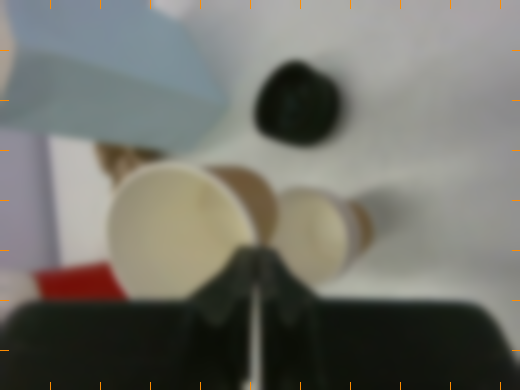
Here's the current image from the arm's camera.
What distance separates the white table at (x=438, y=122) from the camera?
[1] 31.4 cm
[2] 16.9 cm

1

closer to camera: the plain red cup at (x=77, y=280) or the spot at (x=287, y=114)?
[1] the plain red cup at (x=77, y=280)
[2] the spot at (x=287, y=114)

2

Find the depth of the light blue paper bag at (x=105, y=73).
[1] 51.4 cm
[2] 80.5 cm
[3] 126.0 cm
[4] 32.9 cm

4

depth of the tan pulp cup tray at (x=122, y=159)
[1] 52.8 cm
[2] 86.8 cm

1

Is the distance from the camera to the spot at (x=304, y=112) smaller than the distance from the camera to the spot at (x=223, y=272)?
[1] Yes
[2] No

2

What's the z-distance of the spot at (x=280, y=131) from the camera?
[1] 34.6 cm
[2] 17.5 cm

1

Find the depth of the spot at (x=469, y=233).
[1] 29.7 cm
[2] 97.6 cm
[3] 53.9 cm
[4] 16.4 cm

1

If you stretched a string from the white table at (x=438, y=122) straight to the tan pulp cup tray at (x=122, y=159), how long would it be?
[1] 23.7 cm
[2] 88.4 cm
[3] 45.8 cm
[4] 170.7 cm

3

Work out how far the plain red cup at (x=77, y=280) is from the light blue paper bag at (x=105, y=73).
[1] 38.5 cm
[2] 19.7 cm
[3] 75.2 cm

1

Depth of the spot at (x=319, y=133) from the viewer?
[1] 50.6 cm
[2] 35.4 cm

2

